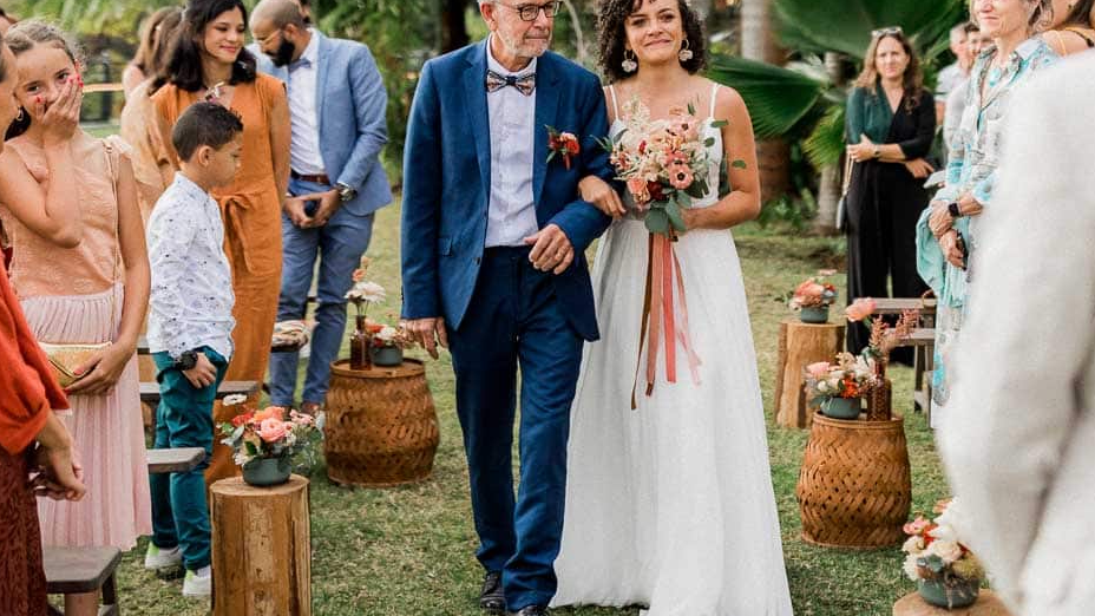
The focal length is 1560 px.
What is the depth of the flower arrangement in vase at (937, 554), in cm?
382.0
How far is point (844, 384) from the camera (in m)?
5.93
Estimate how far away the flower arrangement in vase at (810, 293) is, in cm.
810.9
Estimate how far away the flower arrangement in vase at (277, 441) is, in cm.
484.8
